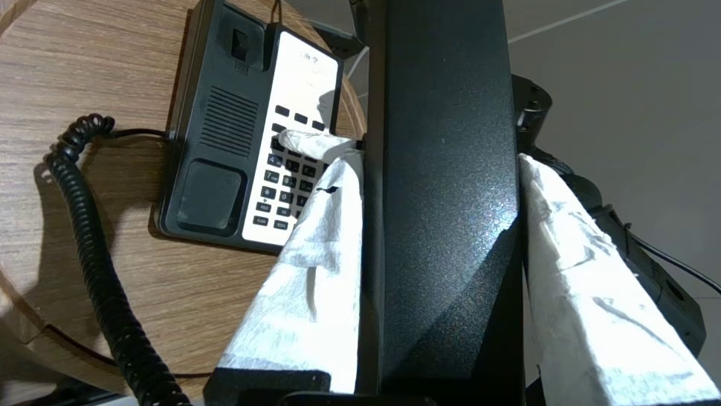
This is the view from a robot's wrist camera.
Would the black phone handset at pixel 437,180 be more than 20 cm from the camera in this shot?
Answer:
Nope.
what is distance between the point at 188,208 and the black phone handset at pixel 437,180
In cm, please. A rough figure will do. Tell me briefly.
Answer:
Around 35 cm, point to point.
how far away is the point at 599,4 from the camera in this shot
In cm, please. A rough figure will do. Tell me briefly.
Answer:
83 cm from the camera.
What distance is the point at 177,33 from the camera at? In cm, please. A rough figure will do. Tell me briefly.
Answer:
46 cm.
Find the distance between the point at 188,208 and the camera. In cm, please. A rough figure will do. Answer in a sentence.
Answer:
It's about 42 cm away.
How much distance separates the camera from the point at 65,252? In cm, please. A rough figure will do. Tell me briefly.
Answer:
Roughly 37 cm.
